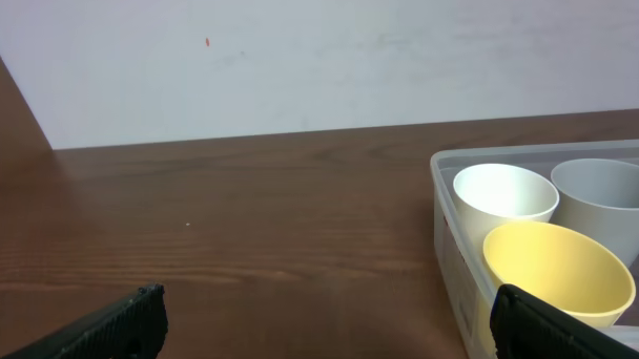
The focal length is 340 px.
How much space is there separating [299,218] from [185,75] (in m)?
0.343

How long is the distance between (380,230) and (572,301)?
0.616 feet

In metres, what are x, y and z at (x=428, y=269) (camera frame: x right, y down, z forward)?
(0.102, 0.084, 0.318)

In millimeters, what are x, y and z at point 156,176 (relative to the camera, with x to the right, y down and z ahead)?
(-253, -4, 531)

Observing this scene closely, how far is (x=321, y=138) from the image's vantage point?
591 mm

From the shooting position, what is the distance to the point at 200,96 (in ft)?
1.941

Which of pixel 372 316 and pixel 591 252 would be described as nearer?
pixel 591 252

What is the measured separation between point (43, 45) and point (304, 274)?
59.1 cm

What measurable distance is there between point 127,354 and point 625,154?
0.384 metres

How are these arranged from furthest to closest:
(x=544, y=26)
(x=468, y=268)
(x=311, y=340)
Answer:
(x=544, y=26) → (x=311, y=340) → (x=468, y=268)

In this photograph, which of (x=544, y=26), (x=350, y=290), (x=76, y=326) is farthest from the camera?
(x=544, y=26)

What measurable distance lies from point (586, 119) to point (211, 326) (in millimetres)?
643

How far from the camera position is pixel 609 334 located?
0.147 meters

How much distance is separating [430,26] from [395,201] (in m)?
0.282

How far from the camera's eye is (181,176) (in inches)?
20.58

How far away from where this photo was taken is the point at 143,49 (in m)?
0.557

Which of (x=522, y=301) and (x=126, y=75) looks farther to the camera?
(x=126, y=75)

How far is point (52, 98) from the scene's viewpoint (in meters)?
0.616

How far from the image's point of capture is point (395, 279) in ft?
1.019

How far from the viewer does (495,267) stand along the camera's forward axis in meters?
0.228

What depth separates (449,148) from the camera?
514mm

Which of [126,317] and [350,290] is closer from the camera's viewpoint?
[126,317]

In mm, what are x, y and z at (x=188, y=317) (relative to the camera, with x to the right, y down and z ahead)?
(-114, 120, 296)
